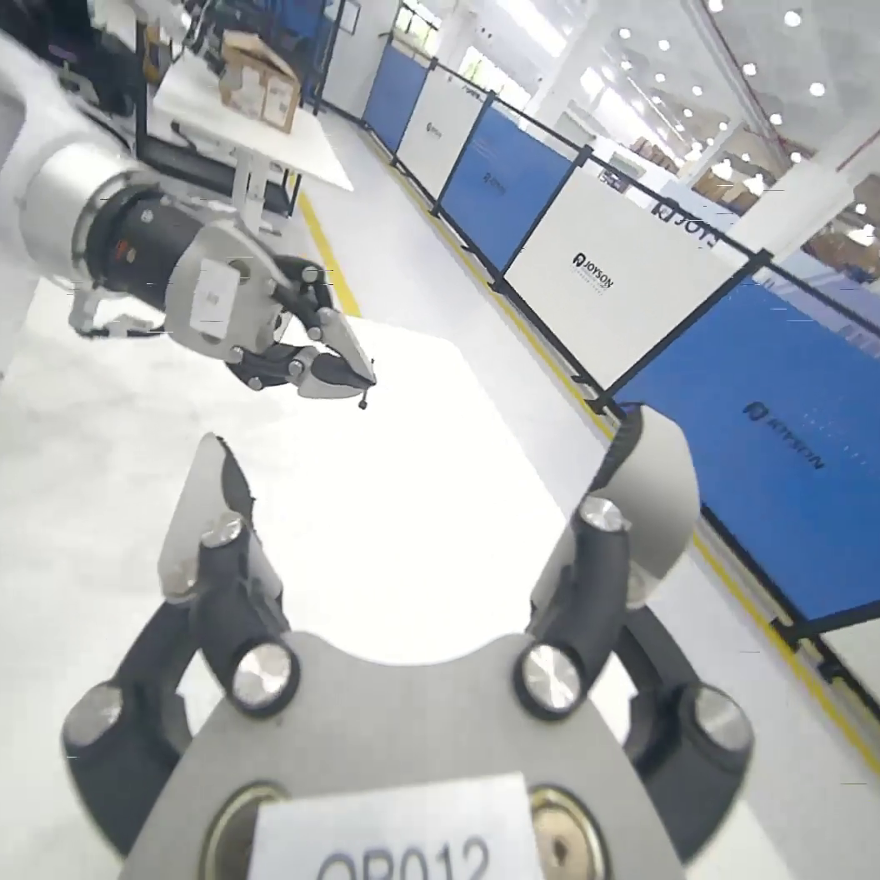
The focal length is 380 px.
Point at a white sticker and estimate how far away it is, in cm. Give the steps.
Pixel: (218, 282)
Opposite edges: (204, 333), (223, 263)
Span in the image = sqrt((223 - 204)**2 + (333 - 263)**2) = 73 px
Physical span ~ 3.9 cm
Depth = focal length * physical span / span in the image = 380 * 3.9 / 73 = 20.3 cm
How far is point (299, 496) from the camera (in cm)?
35.5
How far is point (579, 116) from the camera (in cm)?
402.5
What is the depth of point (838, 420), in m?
1.64
